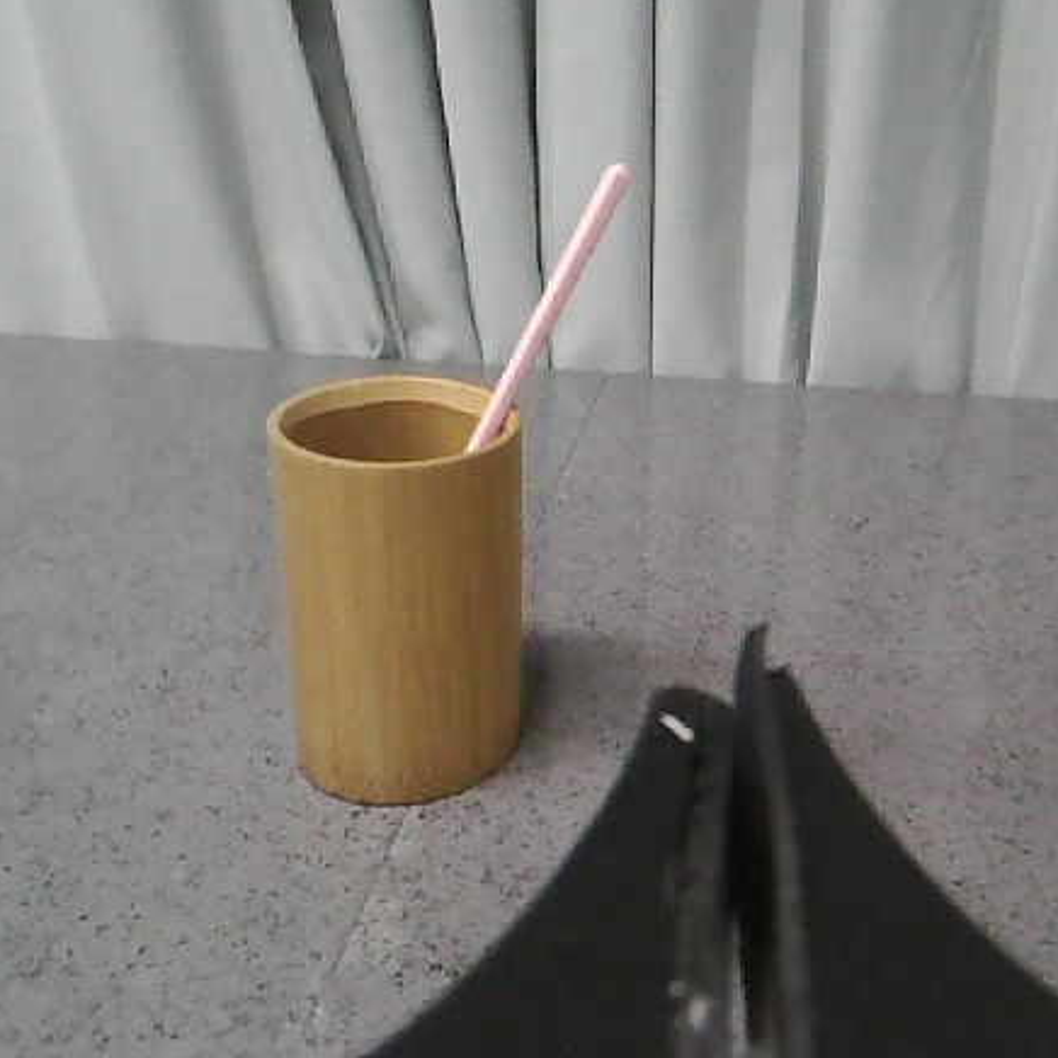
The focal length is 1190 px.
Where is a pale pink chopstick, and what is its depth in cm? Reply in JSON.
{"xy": [607, 195], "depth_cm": 40.1}
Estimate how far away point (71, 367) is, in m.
0.797
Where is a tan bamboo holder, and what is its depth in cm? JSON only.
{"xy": [399, 525], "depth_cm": 37.3}
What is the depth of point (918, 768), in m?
0.447
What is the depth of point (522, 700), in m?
0.476
